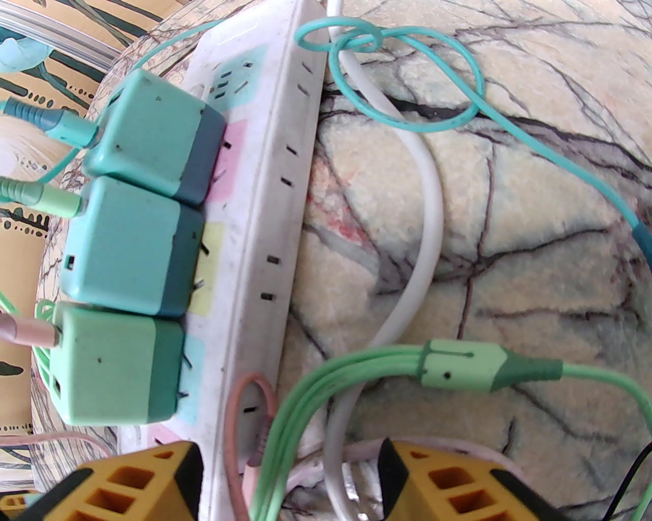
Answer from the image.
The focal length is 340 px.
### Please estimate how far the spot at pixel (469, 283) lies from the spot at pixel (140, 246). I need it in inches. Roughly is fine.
Approximately 4 in.

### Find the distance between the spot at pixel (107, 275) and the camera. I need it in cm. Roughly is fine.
Approximately 9 cm.

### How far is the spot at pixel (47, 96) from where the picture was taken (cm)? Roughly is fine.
Approximately 41 cm.

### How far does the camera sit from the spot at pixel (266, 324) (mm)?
Approximately 118 mm.

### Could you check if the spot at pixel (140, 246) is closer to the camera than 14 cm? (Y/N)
Y.

